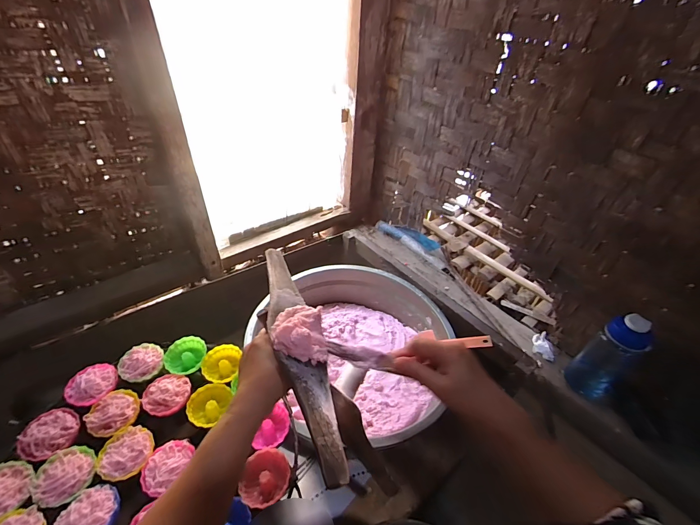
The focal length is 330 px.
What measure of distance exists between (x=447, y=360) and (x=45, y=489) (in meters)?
0.48

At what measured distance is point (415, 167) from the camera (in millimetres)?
906

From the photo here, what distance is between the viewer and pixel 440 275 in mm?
927

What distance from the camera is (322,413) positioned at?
0.29 meters

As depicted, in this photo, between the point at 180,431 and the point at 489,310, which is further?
the point at 489,310

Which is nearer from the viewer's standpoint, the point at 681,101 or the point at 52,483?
the point at 52,483

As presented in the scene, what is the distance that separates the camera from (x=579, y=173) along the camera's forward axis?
0.61 meters

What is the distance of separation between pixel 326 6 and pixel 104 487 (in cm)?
91.8

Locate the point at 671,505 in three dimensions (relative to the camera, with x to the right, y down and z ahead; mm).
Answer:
(555, 420, 572)

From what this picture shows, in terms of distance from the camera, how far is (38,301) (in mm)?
707

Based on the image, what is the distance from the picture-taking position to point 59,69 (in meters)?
0.54

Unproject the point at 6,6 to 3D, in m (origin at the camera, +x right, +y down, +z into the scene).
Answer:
(-0.492, -0.367, 0.475)

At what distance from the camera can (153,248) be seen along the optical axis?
0.79 m

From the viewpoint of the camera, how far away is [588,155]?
0.59 m

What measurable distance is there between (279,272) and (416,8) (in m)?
0.67

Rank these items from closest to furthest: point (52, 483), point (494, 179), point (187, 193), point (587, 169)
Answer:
point (52, 483)
point (587, 169)
point (187, 193)
point (494, 179)

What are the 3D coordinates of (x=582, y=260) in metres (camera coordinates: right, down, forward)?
(0.458, -0.005, 0.654)

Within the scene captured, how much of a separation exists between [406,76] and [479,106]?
0.21 meters

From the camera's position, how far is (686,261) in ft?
1.72

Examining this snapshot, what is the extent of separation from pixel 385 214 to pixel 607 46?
2.148 feet

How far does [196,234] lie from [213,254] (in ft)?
0.23

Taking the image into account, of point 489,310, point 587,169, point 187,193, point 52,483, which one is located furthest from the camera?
point 489,310
